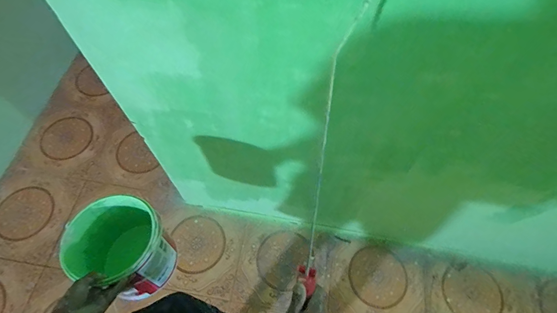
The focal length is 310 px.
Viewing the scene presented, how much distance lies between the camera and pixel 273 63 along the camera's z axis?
0.587 meters

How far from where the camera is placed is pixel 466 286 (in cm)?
133.3

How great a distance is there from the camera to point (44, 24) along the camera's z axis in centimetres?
127.9

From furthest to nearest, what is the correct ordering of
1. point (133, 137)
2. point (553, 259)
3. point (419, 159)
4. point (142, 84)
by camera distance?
point (133, 137)
point (553, 259)
point (419, 159)
point (142, 84)

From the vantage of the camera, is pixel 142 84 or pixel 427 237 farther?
pixel 427 237

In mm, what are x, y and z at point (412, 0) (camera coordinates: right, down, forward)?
(185, -216, 435)

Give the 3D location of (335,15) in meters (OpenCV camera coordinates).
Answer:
(0.084, -0.208, 0.466)

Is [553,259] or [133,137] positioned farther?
[133,137]

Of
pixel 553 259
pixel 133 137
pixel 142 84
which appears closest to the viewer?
pixel 142 84

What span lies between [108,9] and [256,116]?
14.23 inches

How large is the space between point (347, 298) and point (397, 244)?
0.324 meters

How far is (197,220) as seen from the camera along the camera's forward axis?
1.454 metres

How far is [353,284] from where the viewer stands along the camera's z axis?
4.376 ft

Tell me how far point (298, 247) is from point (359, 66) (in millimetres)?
1020

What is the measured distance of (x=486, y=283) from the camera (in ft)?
4.395

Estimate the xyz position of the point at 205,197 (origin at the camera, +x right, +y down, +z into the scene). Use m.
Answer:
(-0.339, 0.192, 1.461)

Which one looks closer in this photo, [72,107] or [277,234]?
[277,234]

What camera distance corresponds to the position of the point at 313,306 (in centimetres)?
130.2

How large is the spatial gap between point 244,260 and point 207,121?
0.780 metres

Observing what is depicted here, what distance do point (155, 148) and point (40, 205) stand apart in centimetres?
94.8

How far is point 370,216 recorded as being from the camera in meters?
1.345

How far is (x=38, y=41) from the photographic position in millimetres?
1319

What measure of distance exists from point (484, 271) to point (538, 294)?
209 mm
